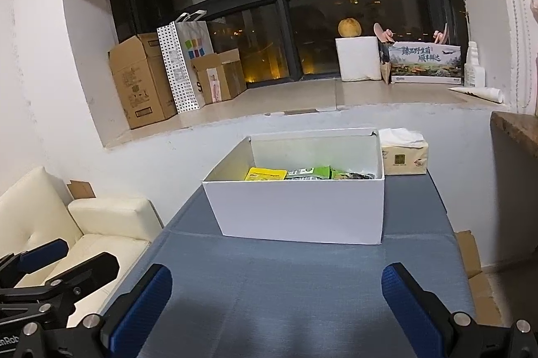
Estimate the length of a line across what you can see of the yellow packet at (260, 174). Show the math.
Actual span ≈ 8.8 cm
Edge pixels: (247, 174), (286, 174)
Span in the image = 286 − 247 = 39 px
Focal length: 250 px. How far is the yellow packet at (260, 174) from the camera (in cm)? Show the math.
Depth = focal length × actual span ÷ span in the image = 250 × 8.8 ÷ 39 = 56.4 cm
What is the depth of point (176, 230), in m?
0.509
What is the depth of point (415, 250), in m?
0.341
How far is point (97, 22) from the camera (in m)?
0.717
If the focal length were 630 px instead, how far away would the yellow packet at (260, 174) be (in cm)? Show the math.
Depth = focal length × actual span ÷ span in the image = 630 × 8.8 ÷ 39 = 142.2 cm
